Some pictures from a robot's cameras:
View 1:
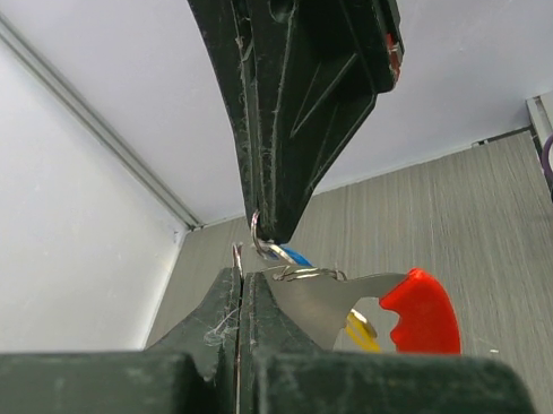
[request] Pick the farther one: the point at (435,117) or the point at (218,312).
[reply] The point at (435,117)
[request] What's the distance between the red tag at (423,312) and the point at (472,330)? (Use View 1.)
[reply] 0.417 metres
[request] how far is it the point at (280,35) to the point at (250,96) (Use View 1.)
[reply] 0.022 metres
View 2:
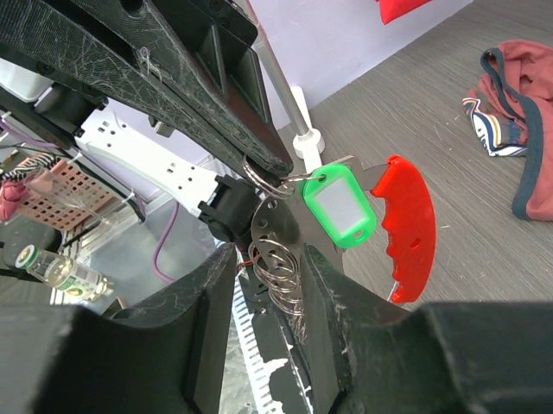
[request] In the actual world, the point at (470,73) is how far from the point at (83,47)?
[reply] 0.639 metres
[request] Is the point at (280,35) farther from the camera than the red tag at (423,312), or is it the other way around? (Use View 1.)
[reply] The red tag at (423,312)
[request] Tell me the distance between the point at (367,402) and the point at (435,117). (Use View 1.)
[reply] 0.802 metres
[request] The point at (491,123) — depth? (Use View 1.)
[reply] 0.767 metres
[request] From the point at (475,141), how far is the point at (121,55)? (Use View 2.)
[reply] 0.527 metres
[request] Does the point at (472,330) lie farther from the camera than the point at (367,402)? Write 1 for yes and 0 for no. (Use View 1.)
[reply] 1
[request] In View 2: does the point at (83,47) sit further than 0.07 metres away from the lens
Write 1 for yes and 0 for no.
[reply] 1
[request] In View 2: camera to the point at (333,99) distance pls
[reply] 0.721 metres
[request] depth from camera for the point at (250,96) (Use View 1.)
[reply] 0.156 metres
